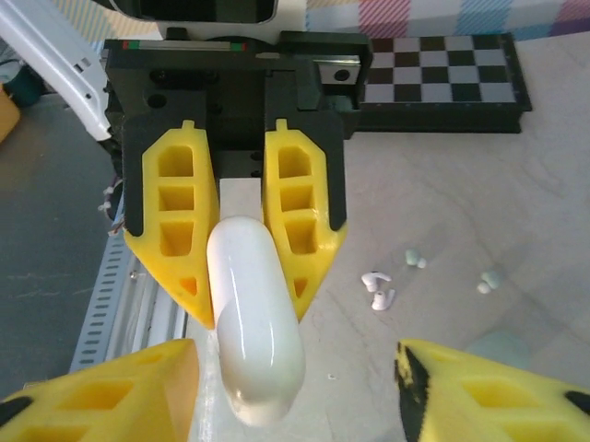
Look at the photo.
From the viewpoint of this photo, the surface at <258, 237> is 10.6 cm away.
From the viewpoint of this photo, the surface at <81, 318> is 44.8 cm away.
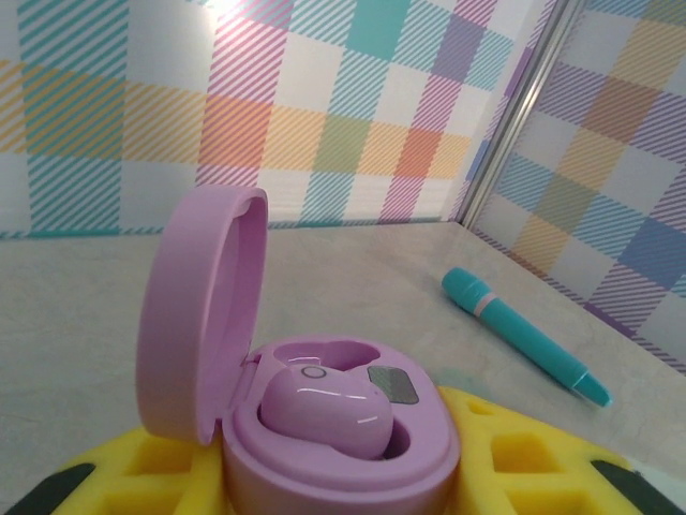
From the viewpoint of this photo, the surface at <463, 150> is 82.2 cm away.
From the viewpoint of this photo, the surface at <333, 227> is 67.8 cm away.
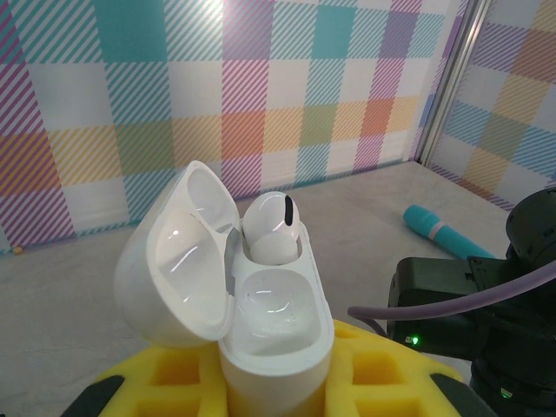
From the viewpoint of this photo, the surface at <186, 101> is 54.7 cm away.
From the viewpoint of this photo, the surface at <554, 239> is 19.5 cm away.
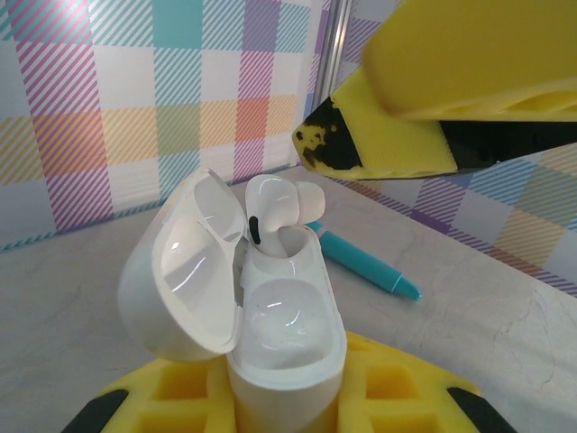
From the viewpoint of this photo, the surface at <350, 387> is 6.1 cm away.
From the viewpoint of this photo, the surface at <539, 358> is 44.2 cm away.
